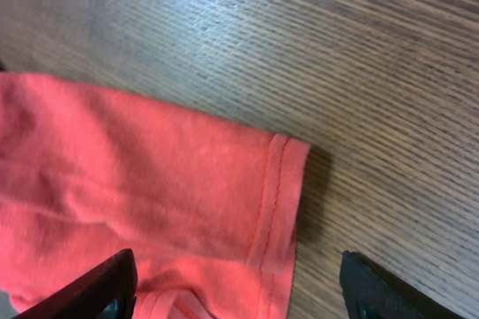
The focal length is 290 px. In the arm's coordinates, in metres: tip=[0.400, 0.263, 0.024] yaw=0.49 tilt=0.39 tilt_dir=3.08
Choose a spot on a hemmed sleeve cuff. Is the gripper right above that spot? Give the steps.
Hemmed sleeve cuff: at (275, 208)
Where the gripper would land: (266, 228)
Offset right in the image ~ 0.004 m
Offset up in the image ~ 0.009 m
Image right, in the arm's axes = (cos(yaw), sin(yaw)) = (cos(0.49), sin(0.49)) = (0.882, 0.471)
Image up, in the arm's axes = (-sin(yaw), cos(yaw)) = (-0.471, 0.882)
Move = offset right * image right + offset up * image up = 0.004 * (0.882, 0.471) + 0.009 * (-0.471, 0.882) = (-0.001, 0.010) m
Goal = tip + move = (0.400, 0.263) + (-0.001, 0.010) = (0.399, 0.273) m
Distance to move = sqrt((-0.001)**2 + 0.010**2) = 0.010 m
Lined up (within 0.02 m)? 0.010 < 0.02, so yes
